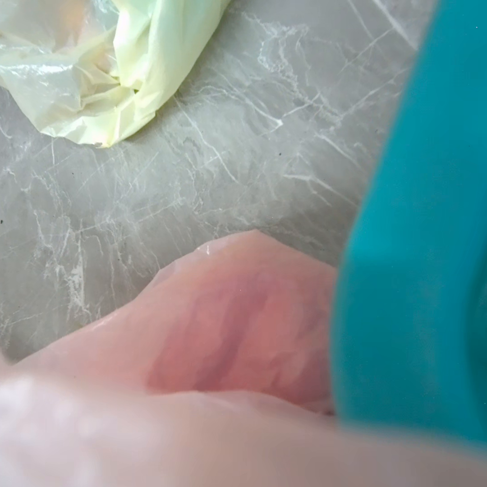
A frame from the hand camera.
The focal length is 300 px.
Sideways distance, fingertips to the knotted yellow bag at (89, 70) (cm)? Just about 7.0 centimetres left.
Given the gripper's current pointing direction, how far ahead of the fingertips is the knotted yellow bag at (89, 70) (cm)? Approximately 13.7 centimetres.
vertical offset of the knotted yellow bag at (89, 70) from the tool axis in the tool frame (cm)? Go 10.3 centimetres up.
